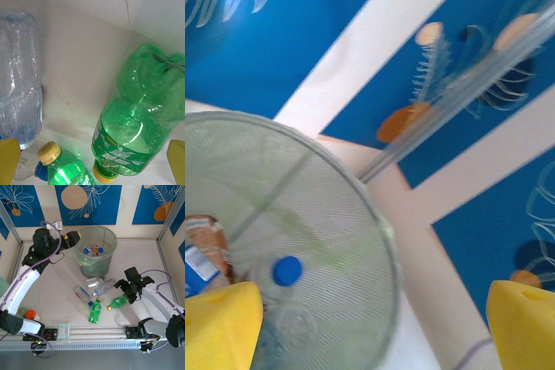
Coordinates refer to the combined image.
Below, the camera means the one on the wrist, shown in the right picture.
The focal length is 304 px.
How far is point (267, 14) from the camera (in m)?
0.414
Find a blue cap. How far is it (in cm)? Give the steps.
Location: (287, 271)
Opposite edges: (271, 271), (302, 271)
Span in the image = 302 - 271 = 31 px
Physical span ≈ 3.2 cm
Depth = focal length × physical span / span in the image = 304 × 3.2 / 31 = 31.4 cm
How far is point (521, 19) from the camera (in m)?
0.649
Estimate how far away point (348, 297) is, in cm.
35.1
